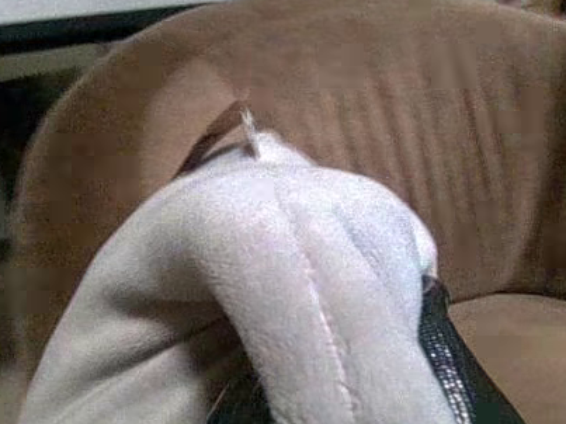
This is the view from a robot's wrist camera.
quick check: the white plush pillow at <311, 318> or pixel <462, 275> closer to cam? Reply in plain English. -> Looks like the white plush pillow at <311, 318>.
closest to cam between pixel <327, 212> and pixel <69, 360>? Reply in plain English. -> Pixel <327, 212> is nearer.
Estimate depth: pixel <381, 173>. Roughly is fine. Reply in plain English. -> Pixel <381, 173> sits about 64 cm away.
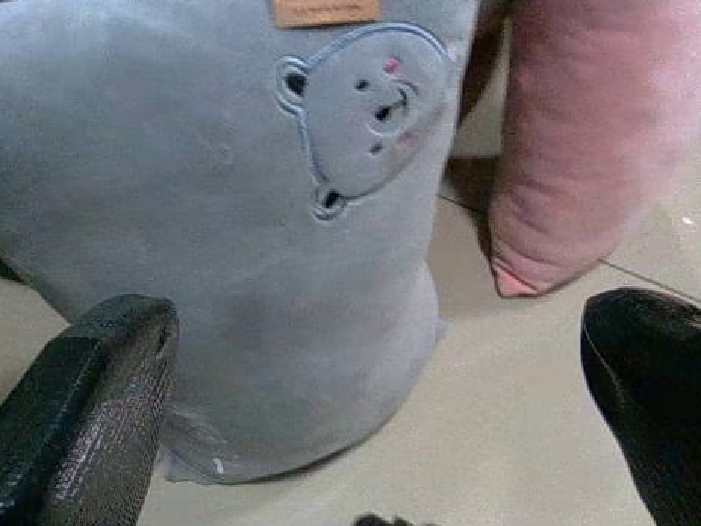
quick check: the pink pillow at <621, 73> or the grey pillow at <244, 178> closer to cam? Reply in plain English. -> Looks like the grey pillow.
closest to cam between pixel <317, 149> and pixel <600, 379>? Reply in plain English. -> Pixel <600, 379> is nearer.
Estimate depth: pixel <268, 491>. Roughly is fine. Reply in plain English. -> Pixel <268, 491> sits about 48 cm away.
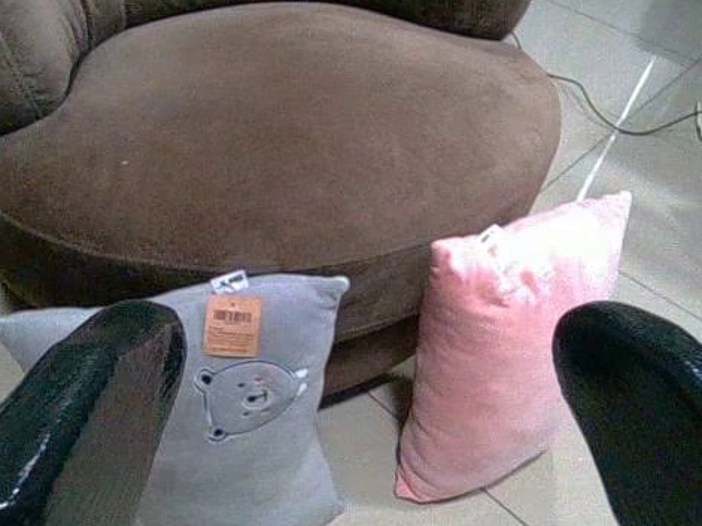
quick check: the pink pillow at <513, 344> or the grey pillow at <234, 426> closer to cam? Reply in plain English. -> Looks like the grey pillow.
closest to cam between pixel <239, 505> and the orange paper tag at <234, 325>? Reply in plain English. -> The orange paper tag at <234, 325> is nearer.
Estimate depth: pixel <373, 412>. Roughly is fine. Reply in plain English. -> Pixel <373, 412> sits about 87 cm away.
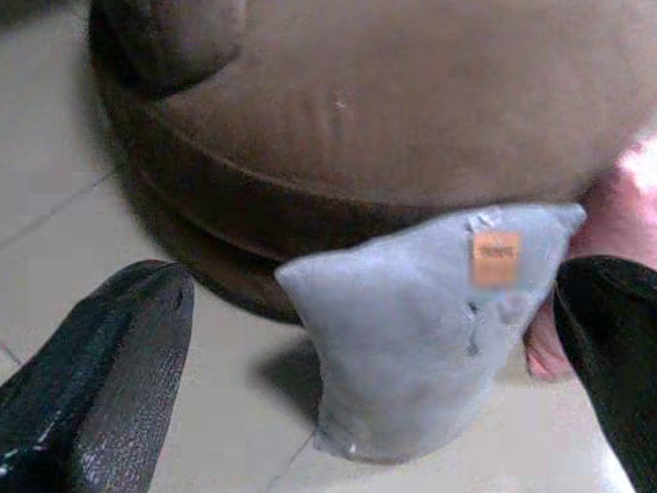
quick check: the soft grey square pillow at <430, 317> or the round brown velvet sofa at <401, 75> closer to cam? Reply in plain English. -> Looks like the soft grey square pillow.
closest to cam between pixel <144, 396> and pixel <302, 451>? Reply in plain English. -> Pixel <144, 396> is nearer.
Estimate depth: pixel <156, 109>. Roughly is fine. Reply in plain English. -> Pixel <156, 109> sits about 60 cm away.
